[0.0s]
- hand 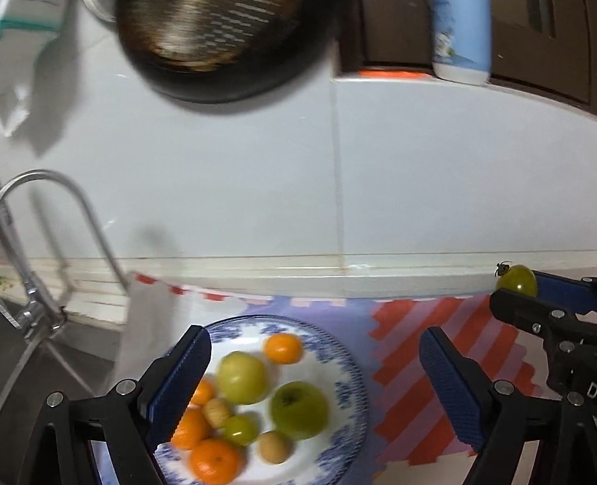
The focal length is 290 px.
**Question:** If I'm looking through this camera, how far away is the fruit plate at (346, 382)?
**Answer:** Roughly 227 mm

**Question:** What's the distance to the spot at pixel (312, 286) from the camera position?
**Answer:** Roughly 331 mm

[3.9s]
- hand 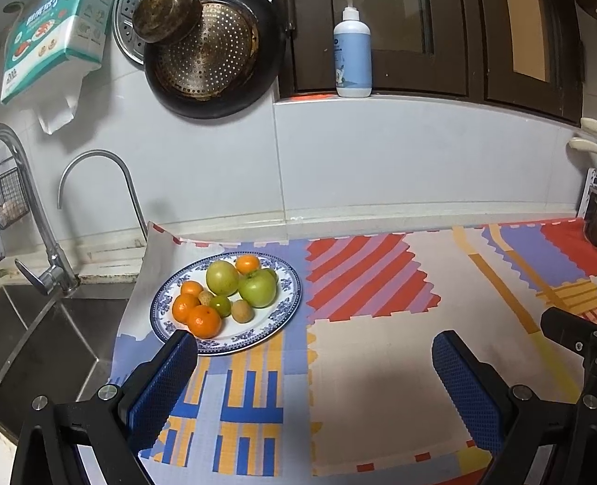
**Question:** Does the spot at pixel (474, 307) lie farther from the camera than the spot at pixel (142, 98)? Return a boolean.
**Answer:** False

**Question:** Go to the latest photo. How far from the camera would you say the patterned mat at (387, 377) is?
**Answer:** Roughly 256 mm

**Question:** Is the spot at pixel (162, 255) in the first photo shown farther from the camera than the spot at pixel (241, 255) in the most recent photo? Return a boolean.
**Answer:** False

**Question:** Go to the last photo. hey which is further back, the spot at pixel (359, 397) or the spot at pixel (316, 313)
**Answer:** The spot at pixel (316, 313)

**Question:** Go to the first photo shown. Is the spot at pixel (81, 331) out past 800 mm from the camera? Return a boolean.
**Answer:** False

